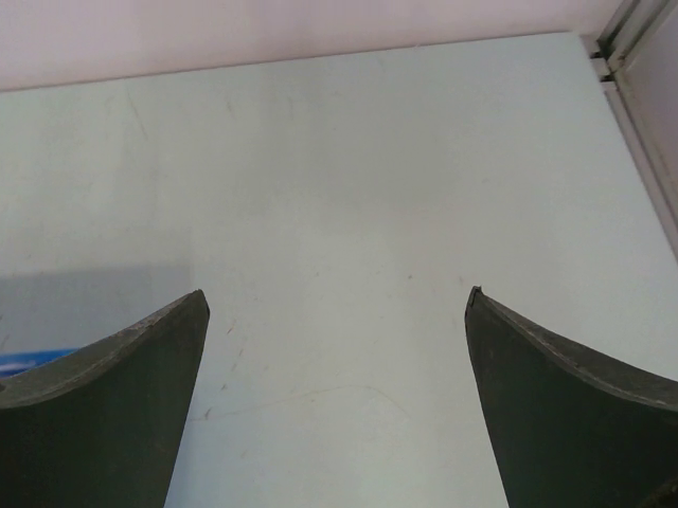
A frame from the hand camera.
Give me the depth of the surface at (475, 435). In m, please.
0.307
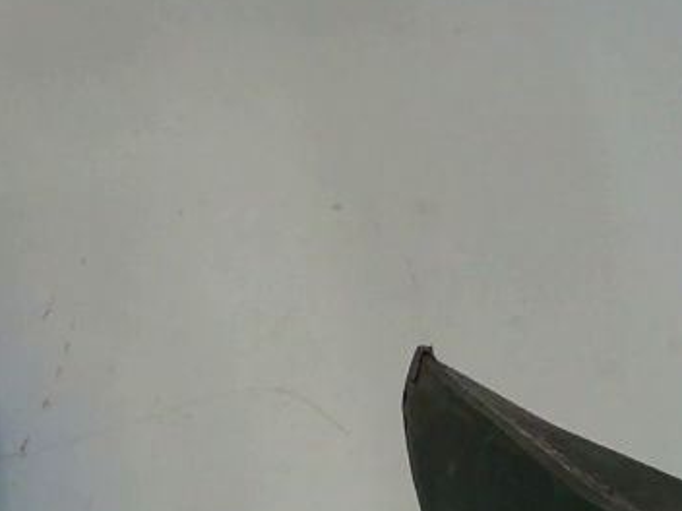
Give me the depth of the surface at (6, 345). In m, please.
0.350
